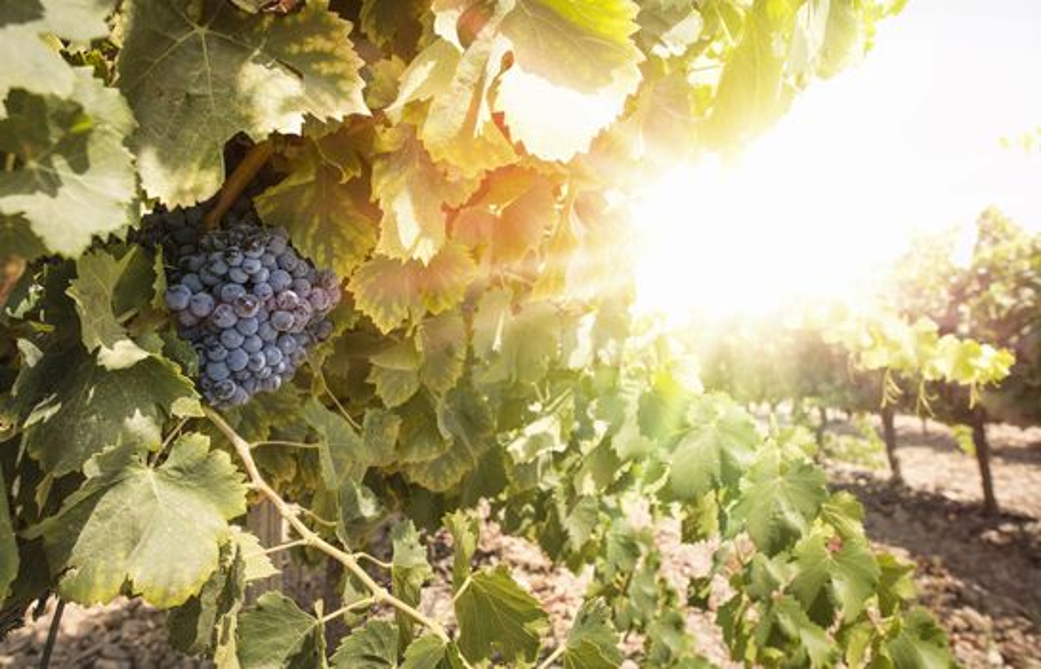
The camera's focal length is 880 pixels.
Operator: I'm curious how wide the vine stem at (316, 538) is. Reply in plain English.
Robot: Edge to edge, the vine stem at (316, 538) spans 9 mm.
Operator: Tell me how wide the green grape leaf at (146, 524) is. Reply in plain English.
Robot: The green grape leaf at (146, 524) is roughly 128 mm across.
